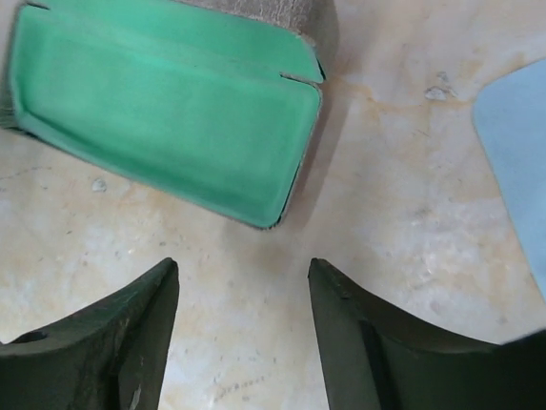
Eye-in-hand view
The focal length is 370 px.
[INFO] TCP lateral offset to the light blue cleaning cloth seen at (x=516, y=112): right by 109 mm
[INFO] forward gap from fingertips along the gripper's pointing direction to the light blue cleaning cloth seen at (x=516, y=112): 46 mm
